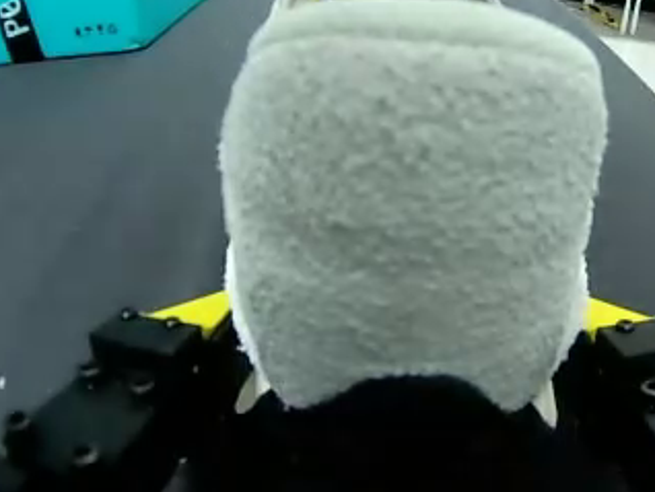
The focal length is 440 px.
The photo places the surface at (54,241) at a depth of 17.9 cm.
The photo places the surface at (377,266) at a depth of 6.0 cm.
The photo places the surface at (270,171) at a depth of 5.7 cm.
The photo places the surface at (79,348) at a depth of 14.3 cm.
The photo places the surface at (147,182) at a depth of 20.5 cm.
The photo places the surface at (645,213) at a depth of 16.3 cm.
